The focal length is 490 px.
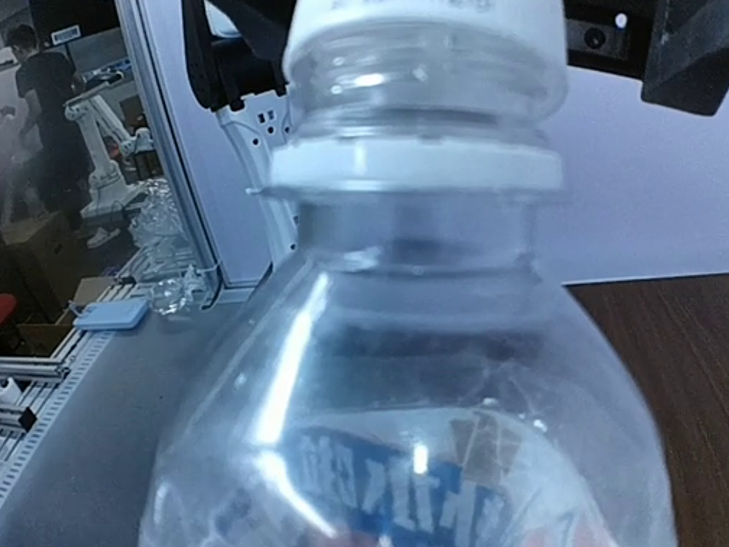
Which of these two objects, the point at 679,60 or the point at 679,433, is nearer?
the point at 679,60

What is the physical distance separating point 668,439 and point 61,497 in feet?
2.271

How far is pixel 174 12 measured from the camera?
58.1cm

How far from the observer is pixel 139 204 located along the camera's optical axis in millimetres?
1187

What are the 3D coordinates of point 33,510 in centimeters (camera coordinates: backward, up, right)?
(-46.2, -28.4, -41.4)

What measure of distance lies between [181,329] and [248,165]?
0.379 metres

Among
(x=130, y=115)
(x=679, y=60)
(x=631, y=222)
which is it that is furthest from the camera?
(x=130, y=115)

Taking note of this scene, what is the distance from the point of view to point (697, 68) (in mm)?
67

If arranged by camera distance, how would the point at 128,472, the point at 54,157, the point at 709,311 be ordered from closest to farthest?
the point at 128,472, the point at 709,311, the point at 54,157

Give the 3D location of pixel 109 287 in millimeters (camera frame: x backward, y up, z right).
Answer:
(-917, -25, -525)

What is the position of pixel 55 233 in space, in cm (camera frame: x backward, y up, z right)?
(-253.8, 24.8, -184.9)

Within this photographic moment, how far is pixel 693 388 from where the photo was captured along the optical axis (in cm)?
45.3

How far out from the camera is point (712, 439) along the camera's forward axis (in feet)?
1.290

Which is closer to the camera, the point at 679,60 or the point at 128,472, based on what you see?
the point at 679,60

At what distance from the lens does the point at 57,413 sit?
61.3 cm

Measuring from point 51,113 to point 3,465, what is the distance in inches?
97.63

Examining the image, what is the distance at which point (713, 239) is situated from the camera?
641 millimetres

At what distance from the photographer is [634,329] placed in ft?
1.828

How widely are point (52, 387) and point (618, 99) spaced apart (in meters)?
0.937

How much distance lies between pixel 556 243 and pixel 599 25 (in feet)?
2.029

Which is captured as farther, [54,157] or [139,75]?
[54,157]

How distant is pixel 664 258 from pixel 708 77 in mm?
727

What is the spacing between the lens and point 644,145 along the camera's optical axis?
1.931 ft
